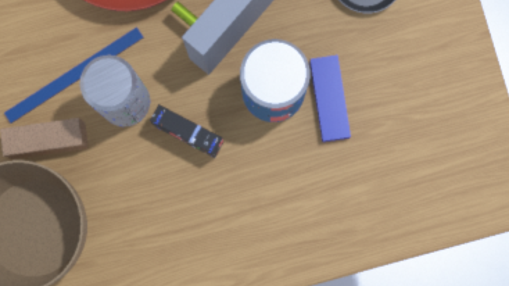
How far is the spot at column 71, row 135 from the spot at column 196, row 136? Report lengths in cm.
12.7 centimeters
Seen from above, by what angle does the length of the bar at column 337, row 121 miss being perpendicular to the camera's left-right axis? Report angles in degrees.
6 degrees
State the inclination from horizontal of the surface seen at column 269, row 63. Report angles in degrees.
0 degrees
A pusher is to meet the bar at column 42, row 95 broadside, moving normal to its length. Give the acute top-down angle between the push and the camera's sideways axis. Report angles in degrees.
59 degrees
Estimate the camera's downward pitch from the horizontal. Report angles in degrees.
84 degrees
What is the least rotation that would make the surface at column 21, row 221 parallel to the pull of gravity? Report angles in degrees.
90 degrees
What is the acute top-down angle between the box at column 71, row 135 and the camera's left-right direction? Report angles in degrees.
8 degrees
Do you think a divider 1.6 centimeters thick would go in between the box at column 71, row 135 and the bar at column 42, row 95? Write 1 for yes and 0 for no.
0
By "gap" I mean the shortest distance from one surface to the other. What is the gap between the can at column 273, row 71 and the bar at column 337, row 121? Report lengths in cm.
0.9 centimeters
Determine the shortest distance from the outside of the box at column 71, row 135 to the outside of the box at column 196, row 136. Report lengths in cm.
7.1 centimeters
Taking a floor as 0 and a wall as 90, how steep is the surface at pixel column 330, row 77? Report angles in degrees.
0 degrees
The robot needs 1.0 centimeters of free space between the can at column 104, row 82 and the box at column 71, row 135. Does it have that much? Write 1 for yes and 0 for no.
1
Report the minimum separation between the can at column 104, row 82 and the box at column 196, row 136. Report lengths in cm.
1.3 centimeters
